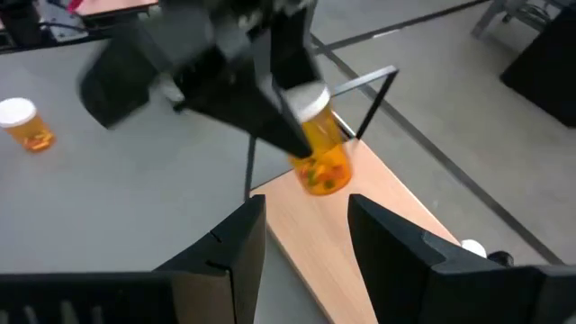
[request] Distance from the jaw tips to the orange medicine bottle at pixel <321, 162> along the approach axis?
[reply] about 83 mm
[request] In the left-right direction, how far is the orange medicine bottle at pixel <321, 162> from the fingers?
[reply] right: 13 mm
